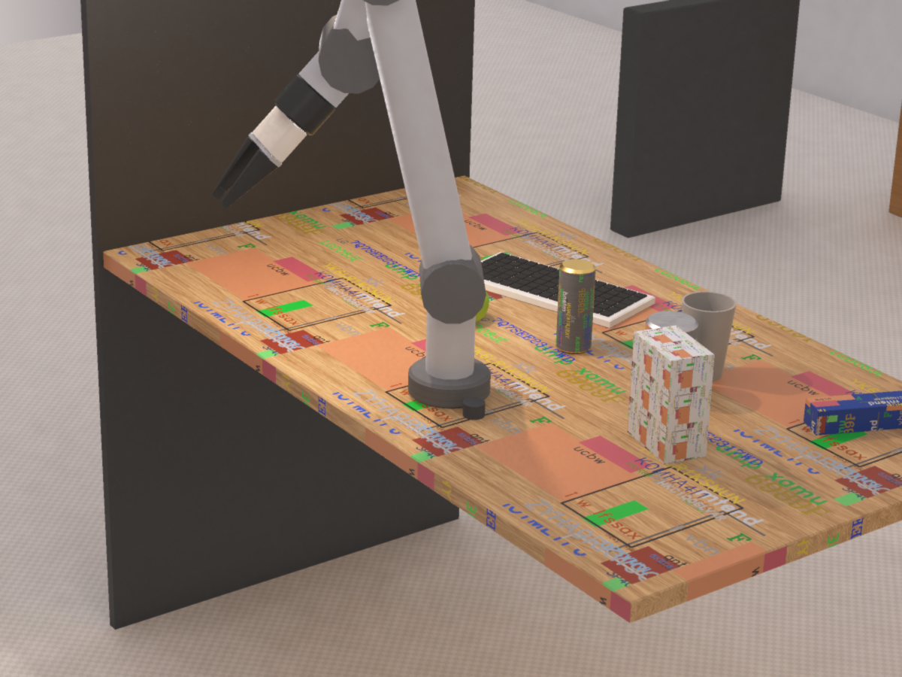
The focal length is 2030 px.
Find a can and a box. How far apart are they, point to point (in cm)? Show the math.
Can: at (575, 306), depth ≈ 298.4 cm
Box: at (670, 393), depth ≈ 265.3 cm
Gap across the image ≈ 15.8 cm
Depth gap = 298.4 - 265.3 = 33.1 cm
Straight-line distance = √(gap across the image² + depth gap²) = √(15.8² + 33.1²) = 36.7 cm
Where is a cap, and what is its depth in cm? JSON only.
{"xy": [473, 408], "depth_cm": 279.6}
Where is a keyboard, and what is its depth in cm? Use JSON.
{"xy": [544, 289], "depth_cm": 320.7}
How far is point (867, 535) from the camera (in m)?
4.028
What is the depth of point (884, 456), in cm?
273.3
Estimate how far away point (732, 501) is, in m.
2.603
